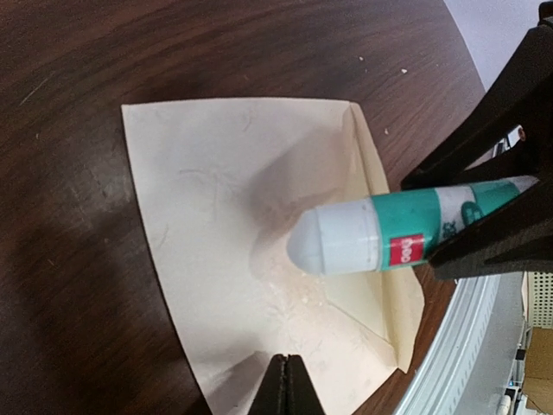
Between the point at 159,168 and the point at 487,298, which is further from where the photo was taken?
the point at 487,298

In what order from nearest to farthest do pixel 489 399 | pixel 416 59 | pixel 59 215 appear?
pixel 59 215
pixel 416 59
pixel 489 399

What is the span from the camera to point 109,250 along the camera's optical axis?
2.95 inches

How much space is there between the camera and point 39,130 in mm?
63

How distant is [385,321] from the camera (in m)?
0.150

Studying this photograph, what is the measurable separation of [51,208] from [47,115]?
29mm

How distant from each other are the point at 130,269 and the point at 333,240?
6.0 centimetres

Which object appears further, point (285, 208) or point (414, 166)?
point (414, 166)

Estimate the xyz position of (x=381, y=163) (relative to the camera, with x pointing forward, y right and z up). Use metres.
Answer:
(0.154, 0.054, 0.029)

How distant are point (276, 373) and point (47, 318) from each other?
0.229 feet

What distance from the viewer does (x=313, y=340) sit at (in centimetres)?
11.8

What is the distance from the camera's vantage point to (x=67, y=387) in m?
0.061

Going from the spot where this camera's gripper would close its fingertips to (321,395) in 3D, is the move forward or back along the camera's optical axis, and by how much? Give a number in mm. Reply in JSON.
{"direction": "forward", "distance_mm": 25}

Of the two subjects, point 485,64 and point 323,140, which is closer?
point 323,140

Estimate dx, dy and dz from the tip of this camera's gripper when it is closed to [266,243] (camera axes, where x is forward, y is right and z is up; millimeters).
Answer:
(15, -8, 43)

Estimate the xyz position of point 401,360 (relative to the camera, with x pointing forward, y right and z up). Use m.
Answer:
(0.156, 0.073, -0.090)

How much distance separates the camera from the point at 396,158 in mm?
171

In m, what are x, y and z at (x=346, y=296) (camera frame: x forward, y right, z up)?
(0.132, 0.030, -0.038)

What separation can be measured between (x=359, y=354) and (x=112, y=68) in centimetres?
16.5

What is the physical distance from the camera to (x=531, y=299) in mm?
547

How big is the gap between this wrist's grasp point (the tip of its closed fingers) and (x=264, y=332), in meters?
0.017

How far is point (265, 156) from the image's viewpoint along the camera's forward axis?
0.111 m

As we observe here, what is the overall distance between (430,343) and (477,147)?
0.577 ft

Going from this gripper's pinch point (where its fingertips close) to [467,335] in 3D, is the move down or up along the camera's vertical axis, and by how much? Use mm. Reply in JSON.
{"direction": "down", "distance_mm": 67}

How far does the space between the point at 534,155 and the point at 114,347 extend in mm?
163

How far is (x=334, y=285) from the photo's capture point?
12.8cm

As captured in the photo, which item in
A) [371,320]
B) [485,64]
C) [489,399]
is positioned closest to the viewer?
[371,320]
